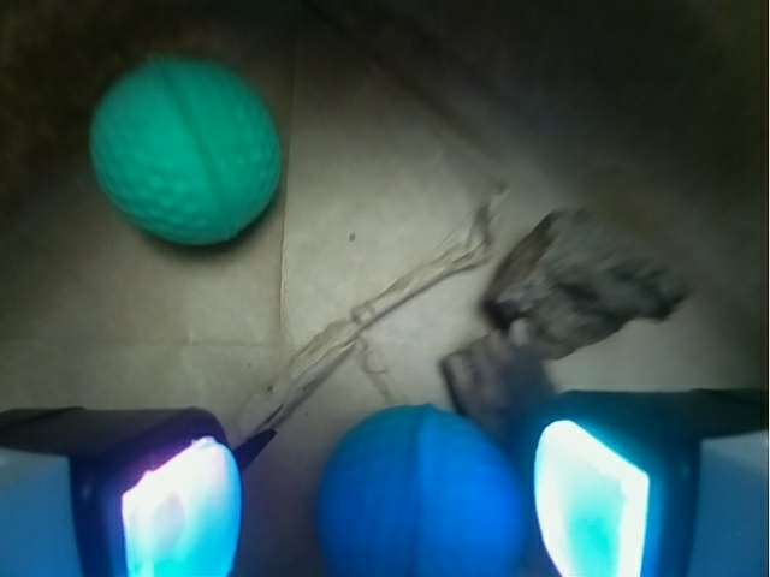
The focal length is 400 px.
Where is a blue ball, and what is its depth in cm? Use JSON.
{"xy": [420, 497], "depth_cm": 6.4}
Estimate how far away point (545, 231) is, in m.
0.09
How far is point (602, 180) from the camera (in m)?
0.10
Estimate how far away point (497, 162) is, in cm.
10.9
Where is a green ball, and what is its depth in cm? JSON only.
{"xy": [185, 152], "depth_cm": 7.4}
